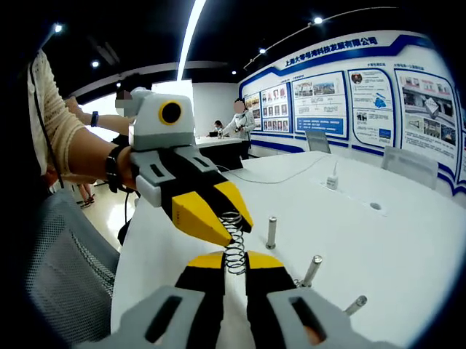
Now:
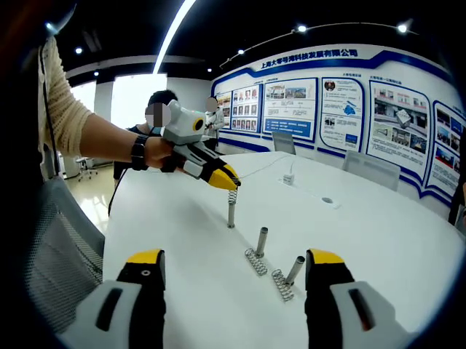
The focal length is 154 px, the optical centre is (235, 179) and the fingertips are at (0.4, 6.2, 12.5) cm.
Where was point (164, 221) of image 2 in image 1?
[189, 242]
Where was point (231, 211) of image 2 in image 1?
[272, 229]
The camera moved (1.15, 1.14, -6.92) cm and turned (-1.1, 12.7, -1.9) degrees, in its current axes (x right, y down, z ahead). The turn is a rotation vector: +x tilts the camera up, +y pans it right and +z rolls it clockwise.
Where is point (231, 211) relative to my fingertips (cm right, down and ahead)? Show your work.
In image 1: (272, 229)
Lens distortion: too large to triangulate
Depth ~ 29.2 cm
Right of the camera = (x - centre x) * depth / focal length = (231 - 235) * 29.2 / 154 = -0.8 cm
Down from the camera = (y - centre y) * depth / focal length = (211 - 179) * 29.2 / 154 = 6.1 cm
From the fingertips = (right, down, depth) - fingertips = (-0.8, 6.1, 29.2) - (0.4, 6.2, 12.5) = (-1.2, -0.1, 16.7) cm
If I closed now, would that point be between the fingertips? no
